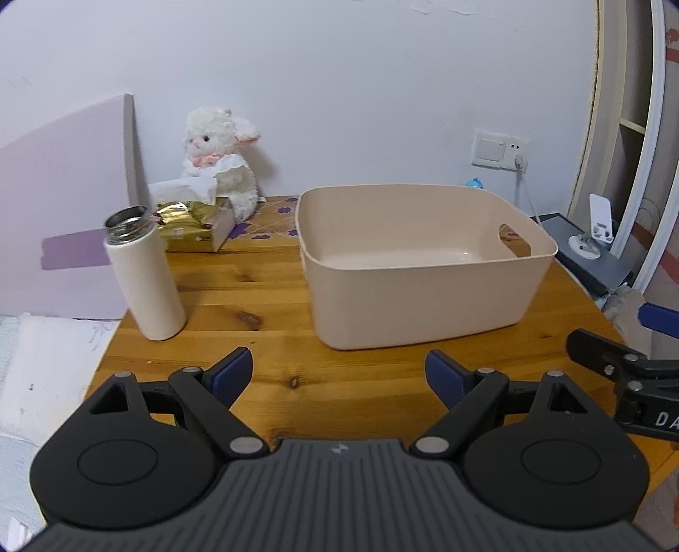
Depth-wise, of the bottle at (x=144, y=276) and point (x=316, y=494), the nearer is point (x=316, y=494).
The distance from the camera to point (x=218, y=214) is 19 inches.
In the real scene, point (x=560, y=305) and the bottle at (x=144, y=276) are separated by 22 inches, point to point.
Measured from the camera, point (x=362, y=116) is 24 inches away.
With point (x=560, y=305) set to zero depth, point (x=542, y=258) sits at -5 inches.
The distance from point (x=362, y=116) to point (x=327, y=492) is 27 inches.
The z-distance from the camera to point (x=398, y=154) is 26 inches.
